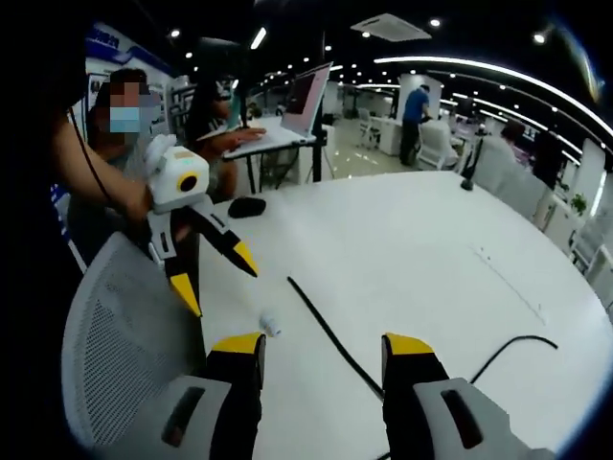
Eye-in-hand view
Query: Tell me how far into the scene the laptop seen at (311, 91) sits, measured from the camera.
Result: about 19.8 inches
Query: Give the depth of the gland seen at (269, 323) relative to the camera.
Result: about 10.4 inches
Query: How far off is the surface at (441, 169) from whoever took this picture?
Result: about 79.7 inches
Query: Which is closer to where the photo was taken from, the surface at (281, 390) or the surface at (423, 156)?
Result: the surface at (281, 390)
Query: Could you estimate how far the surface at (320, 348) is from the camera?
Result: about 9.2 inches
Query: Could you estimate how far the surface at (380, 327) is from the camera?
Result: about 10.2 inches
Query: Checking: how far is the surface at (321, 284) from my camera right now?
Result: about 12.7 inches
Query: What's the camera's distance to the surface at (251, 316)?
Result: about 10.6 inches
